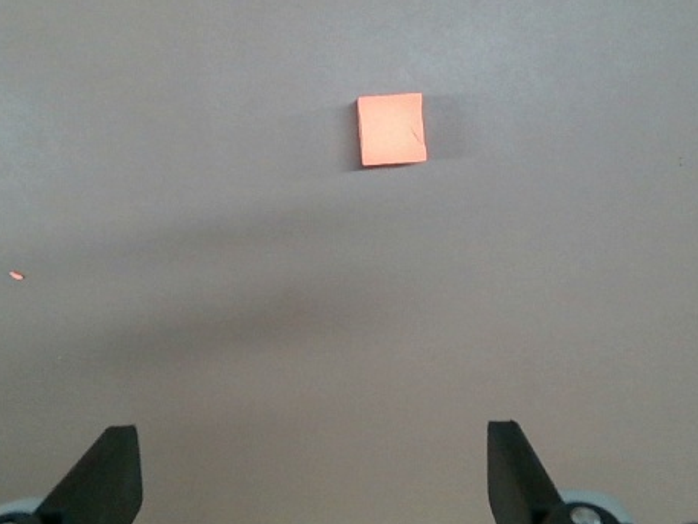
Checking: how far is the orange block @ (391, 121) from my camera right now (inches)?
21.4
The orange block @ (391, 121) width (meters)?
0.057
